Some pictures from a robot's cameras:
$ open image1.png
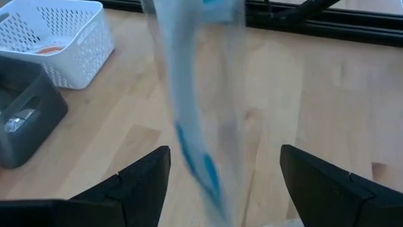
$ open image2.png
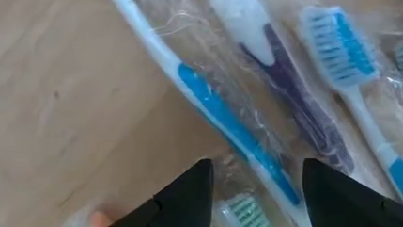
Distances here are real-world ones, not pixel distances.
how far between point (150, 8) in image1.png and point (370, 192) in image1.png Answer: The actual distance between point (150, 8) in image1.png and point (370, 192) in image1.png is close to 56.8 cm.
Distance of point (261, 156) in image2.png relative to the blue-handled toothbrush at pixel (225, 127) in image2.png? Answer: Going straight from the blue-handled toothbrush at pixel (225, 127) in image2.png to point (261, 156) in image2.png covers 1.7 cm.
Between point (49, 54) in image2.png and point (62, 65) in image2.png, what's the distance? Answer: A string stretched from point (49, 54) in image2.png to point (62, 65) in image2.png would measure 0.5 cm.
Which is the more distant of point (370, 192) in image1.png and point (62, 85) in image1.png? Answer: Comparing point (370, 192) in image1.png with point (62, 85) in image1.png, the object at greater depth is point (62, 85) in image1.png.
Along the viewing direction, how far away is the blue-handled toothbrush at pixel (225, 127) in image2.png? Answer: The image puts the blue-handled toothbrush at pixel (225, 127) in image2.png at a depth of 10.1 cm.
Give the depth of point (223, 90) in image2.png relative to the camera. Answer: Point (223, 90) in image2.png is at a depth of 10.6 cm.
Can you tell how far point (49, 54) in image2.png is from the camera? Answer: From the lens, point (49, 54) in image2.png is about 10.4 cm away.
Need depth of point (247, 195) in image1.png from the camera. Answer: The distance between the camera and point (247, 195) in image1.png comes out to 26.6 cm.
